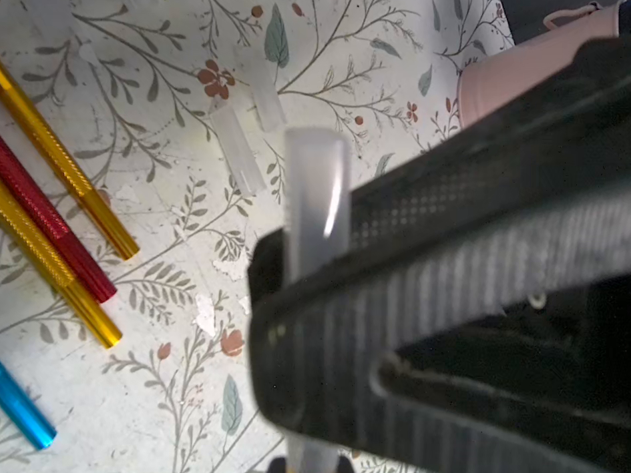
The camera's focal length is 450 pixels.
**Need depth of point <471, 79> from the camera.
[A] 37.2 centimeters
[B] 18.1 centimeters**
A

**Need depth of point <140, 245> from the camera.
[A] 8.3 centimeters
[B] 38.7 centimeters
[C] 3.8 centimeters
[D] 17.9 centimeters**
D

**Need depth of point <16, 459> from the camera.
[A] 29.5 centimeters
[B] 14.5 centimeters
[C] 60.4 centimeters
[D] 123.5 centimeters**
B

